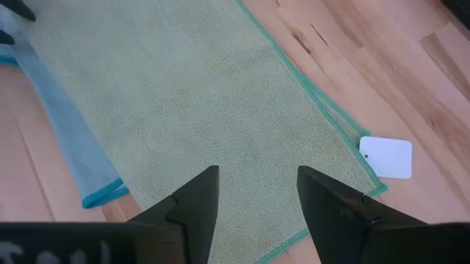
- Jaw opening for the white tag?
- 4.5 cm
